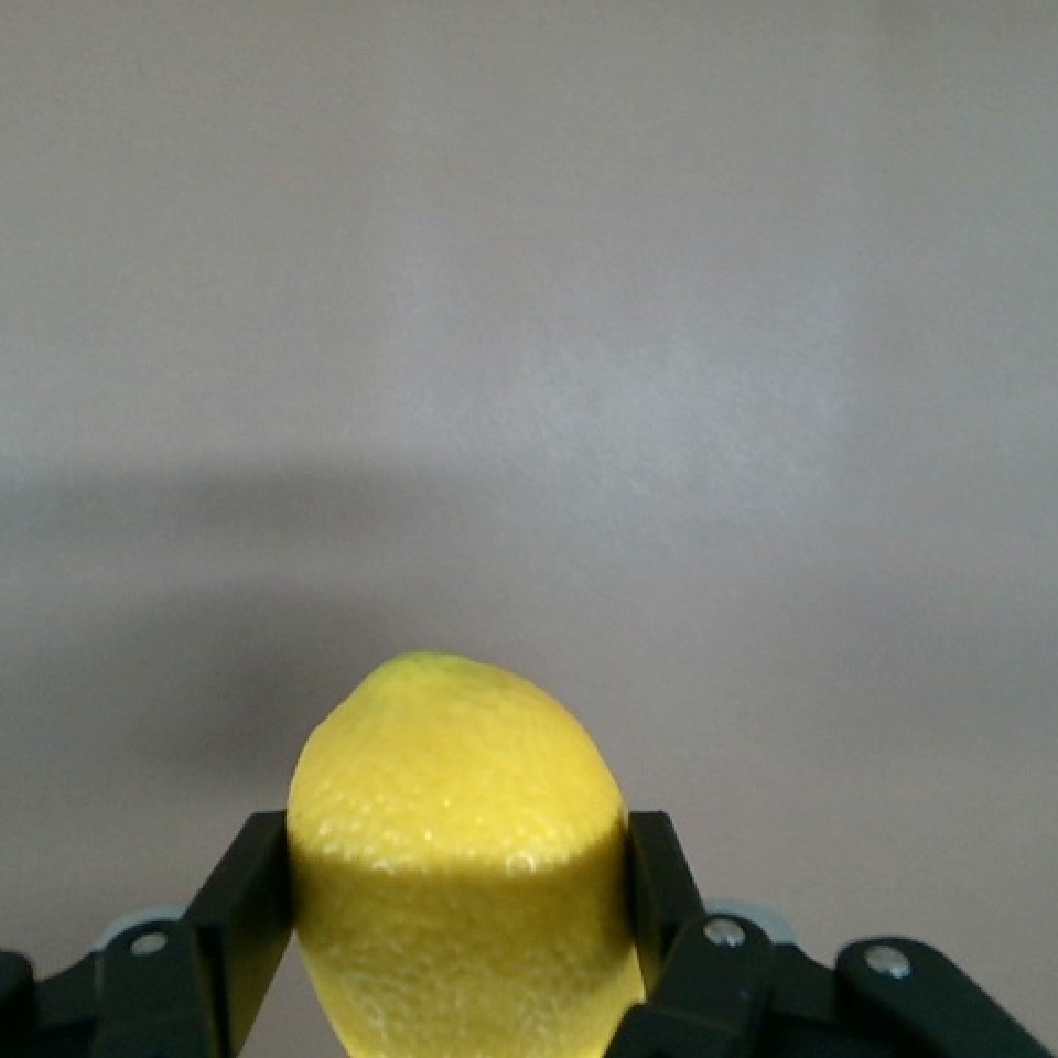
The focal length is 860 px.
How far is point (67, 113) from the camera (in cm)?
34.0
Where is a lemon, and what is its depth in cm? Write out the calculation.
Position in the image: (455, 805)
Edge pixels: (293, 873), (625, 843)
Apparent size = sqrt((625 - 293)^2 + (873 - 843)^2) = 333 px
Real size ≈ 5.7 cm
Depth = focal length * real size / apparent size = 860 * 5.7 / 333 = 14.7 cm
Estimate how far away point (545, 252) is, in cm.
35.3
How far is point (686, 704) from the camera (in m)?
0.364
